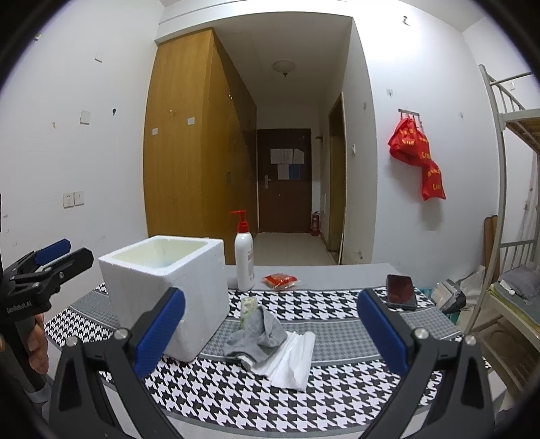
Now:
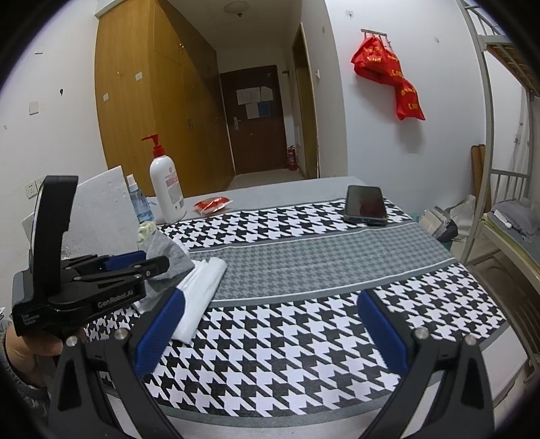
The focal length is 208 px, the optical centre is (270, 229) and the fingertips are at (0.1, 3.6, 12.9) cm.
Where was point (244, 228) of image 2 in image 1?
[316, 307]
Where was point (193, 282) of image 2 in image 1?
[293, 348]
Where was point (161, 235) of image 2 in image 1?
[267, 311]
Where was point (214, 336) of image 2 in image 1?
[320, 385]
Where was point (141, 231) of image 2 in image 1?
[246, 304]
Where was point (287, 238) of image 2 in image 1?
[351, 318]
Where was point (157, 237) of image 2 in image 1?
[266, 313]
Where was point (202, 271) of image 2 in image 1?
[299, 340]
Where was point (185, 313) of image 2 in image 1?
[296, 371]
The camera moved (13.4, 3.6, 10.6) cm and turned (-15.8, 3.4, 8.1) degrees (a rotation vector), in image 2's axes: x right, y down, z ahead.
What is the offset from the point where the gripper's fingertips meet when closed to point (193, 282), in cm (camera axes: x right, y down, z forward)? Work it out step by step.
In image 1: (293, 348)
Lens distortion: too large to triangulate
Estimated depth ≈ 23.0 cm
Right of the camera ≈ -9.2 cm
Down from the camera ≈ 6.3 cm
Offset = (right, down, depth) − fingertips = (-9.2, 6.3, 23.0) − (0.1, 3.6, 12.9) = (-9.3, 2.7, 10.1) cm
Is that point where the fingertips would close? no
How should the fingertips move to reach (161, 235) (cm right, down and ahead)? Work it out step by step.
In image 1: (267, 311)
Lens distortion: too large to triangulate
Estimated depth ≈ 24.9 cm
Right of the camera ≈ -14.5 cm
Down from the camera ≈ 0.8 cm
Offset = (right, down, depth) − fingertips = (-14.5, 0.8, 24.9) − (0.1, 3.6, 12.9) = (-14.6, -2.8, 12.0) cm
Is that point where the fingertips would close? no
